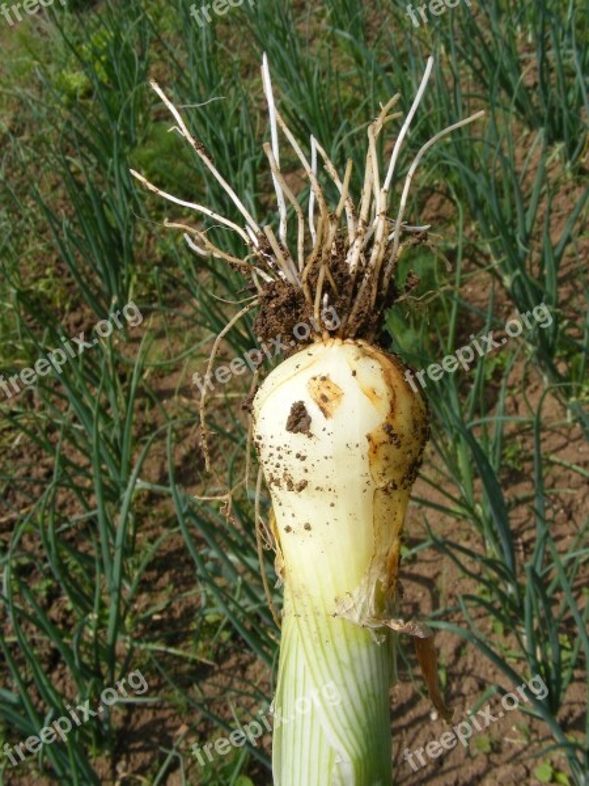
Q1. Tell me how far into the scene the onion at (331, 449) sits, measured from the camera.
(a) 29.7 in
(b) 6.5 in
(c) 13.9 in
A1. (c)

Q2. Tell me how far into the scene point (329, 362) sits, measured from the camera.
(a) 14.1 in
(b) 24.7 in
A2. (a)

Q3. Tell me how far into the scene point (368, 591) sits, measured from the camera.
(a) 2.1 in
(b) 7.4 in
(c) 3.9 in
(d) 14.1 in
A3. (d)

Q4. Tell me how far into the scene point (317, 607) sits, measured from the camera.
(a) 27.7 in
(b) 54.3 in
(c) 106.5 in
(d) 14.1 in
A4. (d)

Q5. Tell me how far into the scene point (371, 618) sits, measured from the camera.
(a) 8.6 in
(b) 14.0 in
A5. (b)

